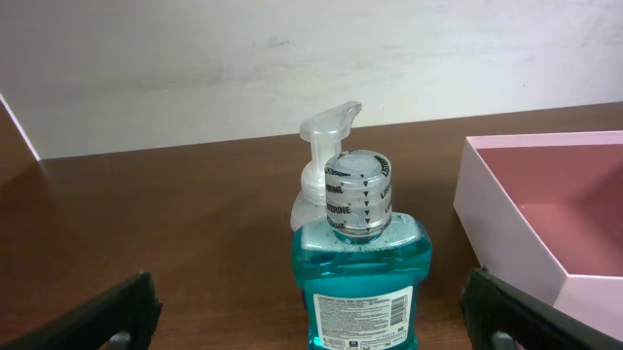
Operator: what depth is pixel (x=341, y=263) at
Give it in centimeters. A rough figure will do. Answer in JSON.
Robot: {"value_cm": 16}
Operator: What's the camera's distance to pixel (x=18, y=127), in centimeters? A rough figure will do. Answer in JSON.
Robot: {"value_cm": 61}
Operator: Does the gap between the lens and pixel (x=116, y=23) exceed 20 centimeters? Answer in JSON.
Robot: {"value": true}
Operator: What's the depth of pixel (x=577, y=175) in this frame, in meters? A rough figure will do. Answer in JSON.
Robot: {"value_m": 0.35}
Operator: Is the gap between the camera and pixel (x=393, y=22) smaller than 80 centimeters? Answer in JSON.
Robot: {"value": true}
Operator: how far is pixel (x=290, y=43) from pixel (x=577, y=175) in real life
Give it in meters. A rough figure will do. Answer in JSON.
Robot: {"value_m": 0.45}
